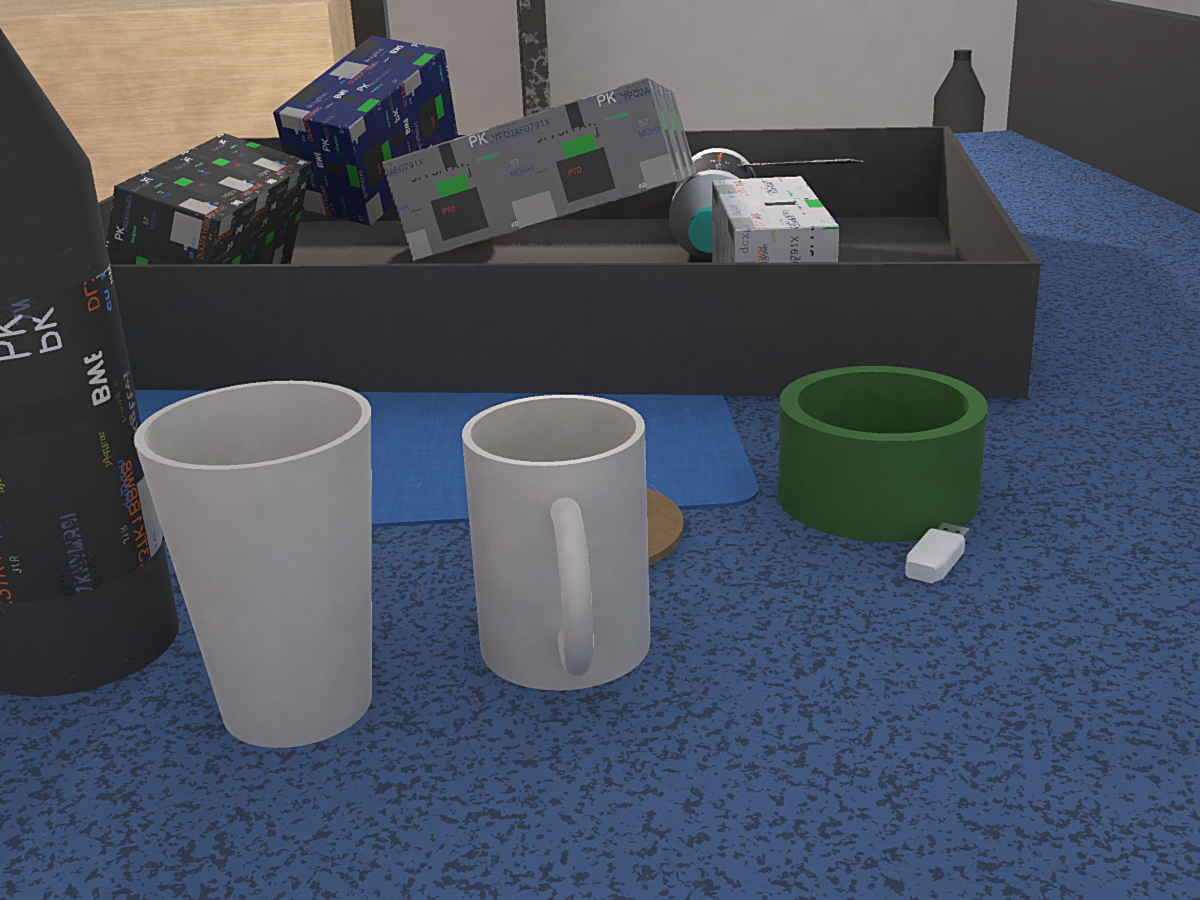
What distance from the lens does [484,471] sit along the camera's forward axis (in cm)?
45.4

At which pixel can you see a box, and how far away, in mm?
(539, 167), 762 mm

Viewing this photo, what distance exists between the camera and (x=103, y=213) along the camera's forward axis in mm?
906

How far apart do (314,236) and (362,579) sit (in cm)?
69.9

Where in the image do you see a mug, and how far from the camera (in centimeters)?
[527,547], 45.6 centimeters

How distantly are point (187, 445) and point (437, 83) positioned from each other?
1.981 ft

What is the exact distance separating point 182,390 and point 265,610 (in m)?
0.387

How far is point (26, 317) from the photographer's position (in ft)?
1.429

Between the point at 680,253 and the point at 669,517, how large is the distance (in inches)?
17.66

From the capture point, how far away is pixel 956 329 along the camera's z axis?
704 mm

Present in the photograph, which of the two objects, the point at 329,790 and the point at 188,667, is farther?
the point at 188,667

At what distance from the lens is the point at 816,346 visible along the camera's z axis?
2.353ft

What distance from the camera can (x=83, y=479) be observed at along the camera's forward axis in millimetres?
464

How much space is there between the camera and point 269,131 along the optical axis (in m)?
1.993

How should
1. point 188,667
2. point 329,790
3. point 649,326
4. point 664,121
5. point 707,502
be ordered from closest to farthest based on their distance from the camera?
point 329,790 → point 188,667 → point 707,502 → point 649,326 → point 664,121

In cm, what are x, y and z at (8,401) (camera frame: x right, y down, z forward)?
(-19.9, -1.6, 44.2)

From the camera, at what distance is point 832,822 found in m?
0.407

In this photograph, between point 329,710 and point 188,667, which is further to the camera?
point 188,667

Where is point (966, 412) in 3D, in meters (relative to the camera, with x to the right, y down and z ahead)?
(0.166, -0.017, 0.595)
